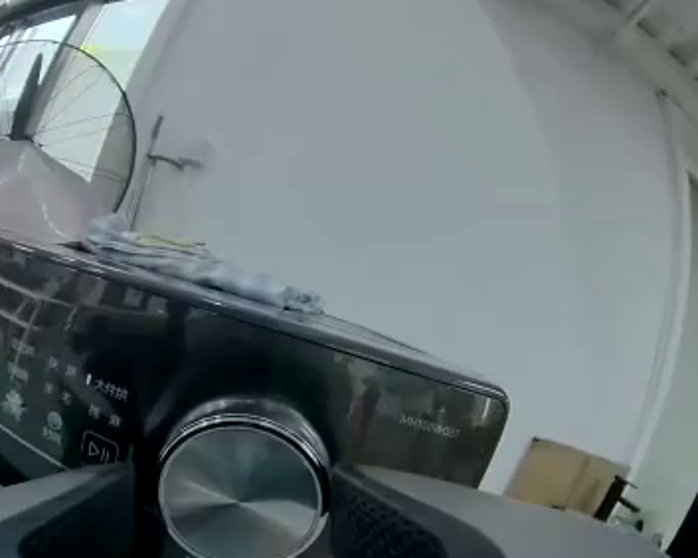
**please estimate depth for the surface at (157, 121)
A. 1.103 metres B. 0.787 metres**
B

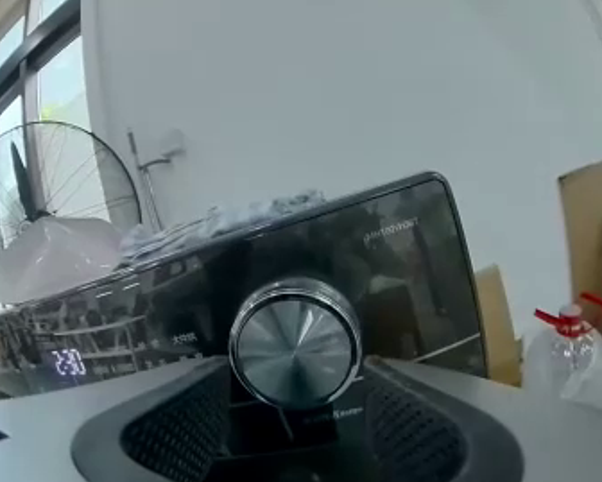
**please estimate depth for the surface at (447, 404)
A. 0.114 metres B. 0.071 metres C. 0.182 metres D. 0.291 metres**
B

